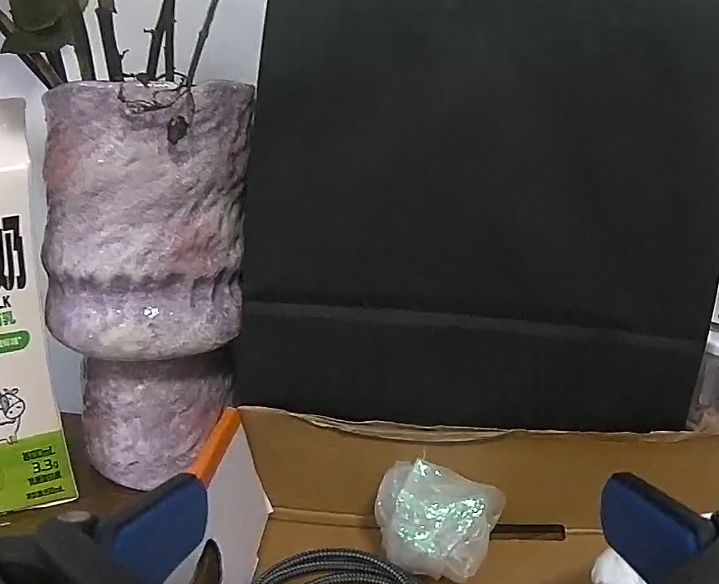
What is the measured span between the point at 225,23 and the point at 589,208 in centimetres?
26.8

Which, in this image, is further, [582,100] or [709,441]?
[709,441]

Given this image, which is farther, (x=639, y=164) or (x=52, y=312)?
(x=52, y=312)

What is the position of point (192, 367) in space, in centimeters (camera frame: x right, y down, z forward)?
(-9.7, 4.3, 34.6)

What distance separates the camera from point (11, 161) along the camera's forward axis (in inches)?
10.94

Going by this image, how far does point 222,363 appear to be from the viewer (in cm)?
35.8

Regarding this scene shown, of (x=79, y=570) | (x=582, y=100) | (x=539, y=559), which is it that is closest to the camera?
(x=79, y=570)

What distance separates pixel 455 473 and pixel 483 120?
18.5cm

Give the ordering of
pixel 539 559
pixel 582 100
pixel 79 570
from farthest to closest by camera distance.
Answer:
1. pixel 539 559
2. pixel 582 100
3. pixel 79 570

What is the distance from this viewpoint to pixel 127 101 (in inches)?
10.99

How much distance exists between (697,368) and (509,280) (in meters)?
0.122

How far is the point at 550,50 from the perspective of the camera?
27.8 cm

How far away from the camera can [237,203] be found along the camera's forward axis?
32.9cm

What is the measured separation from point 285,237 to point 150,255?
7.0 cm

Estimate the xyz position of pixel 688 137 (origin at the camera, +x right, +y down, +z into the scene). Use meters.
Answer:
(0.165, -0.081, 0.274)

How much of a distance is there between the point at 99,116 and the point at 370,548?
26.5 centimetres

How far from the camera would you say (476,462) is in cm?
31.9

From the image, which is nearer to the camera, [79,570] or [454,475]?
[79,570]

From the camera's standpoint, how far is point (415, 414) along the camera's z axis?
0.326 m

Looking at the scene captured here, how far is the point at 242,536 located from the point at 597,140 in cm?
26.4

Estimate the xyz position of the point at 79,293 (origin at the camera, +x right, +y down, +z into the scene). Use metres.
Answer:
(-0.150, -0.001, 0.308)

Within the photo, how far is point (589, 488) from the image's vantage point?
320 millimetres

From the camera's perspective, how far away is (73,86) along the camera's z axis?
0.912 feet
